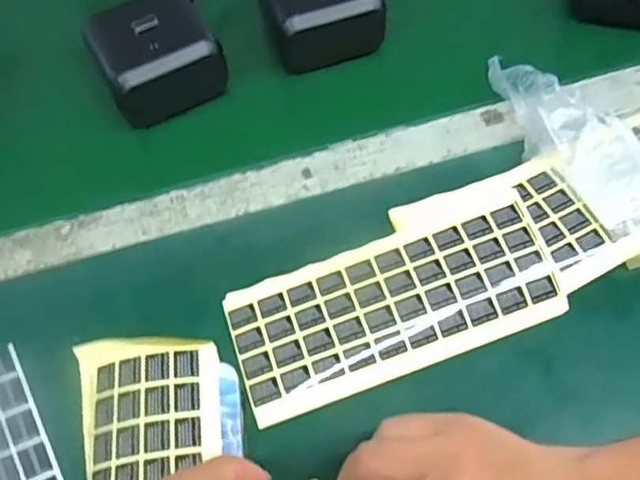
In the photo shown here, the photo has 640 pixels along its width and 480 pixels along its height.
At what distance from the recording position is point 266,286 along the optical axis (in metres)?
0.397

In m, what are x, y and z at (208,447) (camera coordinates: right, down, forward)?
(-0.062, 0.115, 0.338)

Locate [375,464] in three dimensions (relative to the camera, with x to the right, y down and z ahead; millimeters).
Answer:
(26, 107, 290)

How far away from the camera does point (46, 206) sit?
817mm

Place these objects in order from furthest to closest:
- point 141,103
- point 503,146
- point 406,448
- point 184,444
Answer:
point 141,103 → point 503,146 → point 184,444 → point 406,448

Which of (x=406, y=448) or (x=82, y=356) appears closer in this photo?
(x=406, y=448)

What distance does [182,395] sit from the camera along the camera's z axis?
0.352 meters

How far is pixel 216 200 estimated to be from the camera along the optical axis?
0.438 meters

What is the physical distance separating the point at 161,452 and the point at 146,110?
26.0cm

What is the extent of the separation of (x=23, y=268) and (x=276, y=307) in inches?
7.09

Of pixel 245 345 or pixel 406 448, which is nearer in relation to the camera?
pixel 406 448

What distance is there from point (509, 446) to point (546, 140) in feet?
0.682

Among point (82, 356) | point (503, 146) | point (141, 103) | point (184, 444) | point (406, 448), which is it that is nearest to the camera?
point (406, 448)

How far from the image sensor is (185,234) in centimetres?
42.6

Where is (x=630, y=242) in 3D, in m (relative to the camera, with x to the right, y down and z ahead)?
(0.196, 0.002, 0.383)

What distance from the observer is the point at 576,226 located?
39.2 centimetres

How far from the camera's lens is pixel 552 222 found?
0.394 m

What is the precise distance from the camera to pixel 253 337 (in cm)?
38.3

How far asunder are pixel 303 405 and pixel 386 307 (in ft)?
0.254

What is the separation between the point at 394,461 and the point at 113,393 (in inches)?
6.77

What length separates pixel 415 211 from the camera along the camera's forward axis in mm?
412

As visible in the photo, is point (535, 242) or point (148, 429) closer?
point (148, 429)

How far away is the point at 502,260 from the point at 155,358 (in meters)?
0.222
